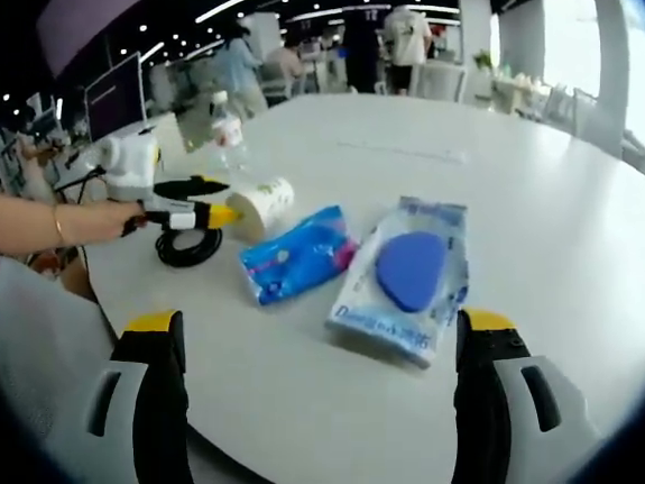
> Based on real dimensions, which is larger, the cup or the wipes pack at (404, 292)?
the wipes pack
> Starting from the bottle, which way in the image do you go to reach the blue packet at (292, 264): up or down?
down
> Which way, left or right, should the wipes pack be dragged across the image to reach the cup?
left
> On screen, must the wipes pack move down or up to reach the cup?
up
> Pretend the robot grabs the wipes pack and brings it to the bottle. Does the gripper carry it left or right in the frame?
left
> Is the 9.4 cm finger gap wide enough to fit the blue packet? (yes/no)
yes
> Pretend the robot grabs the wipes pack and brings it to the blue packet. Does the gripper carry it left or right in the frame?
left
